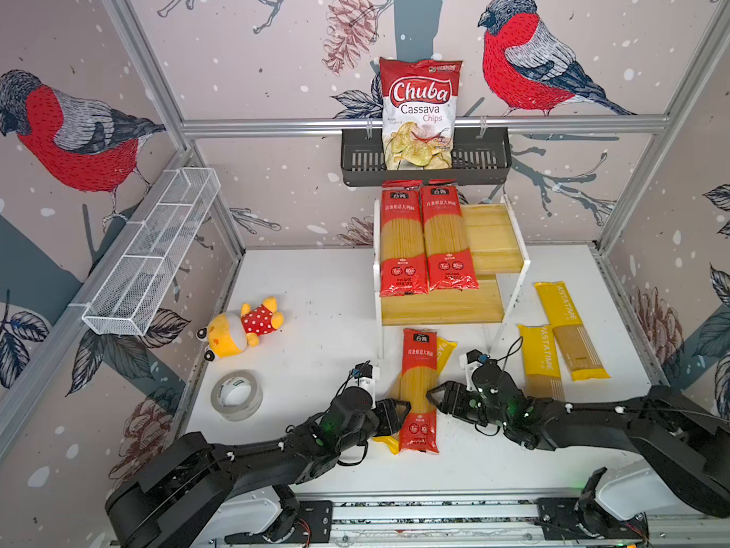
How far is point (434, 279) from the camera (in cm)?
69.3
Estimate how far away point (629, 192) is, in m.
1.099
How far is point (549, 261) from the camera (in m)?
1.239
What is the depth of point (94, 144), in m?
0.718
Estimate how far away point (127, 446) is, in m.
0.766
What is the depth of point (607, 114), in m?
0.950
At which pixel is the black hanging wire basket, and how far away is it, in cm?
(481, 156), 96.3 cm
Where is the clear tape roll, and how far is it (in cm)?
(237, 394), 91.1 cm
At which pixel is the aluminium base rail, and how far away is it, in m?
(294, 535), 0.730 m
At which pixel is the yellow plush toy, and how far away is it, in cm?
(226, 333), 94.5 cm
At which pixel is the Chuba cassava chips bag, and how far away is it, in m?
(420, 97), 0.854 m
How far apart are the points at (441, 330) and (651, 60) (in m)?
0.790
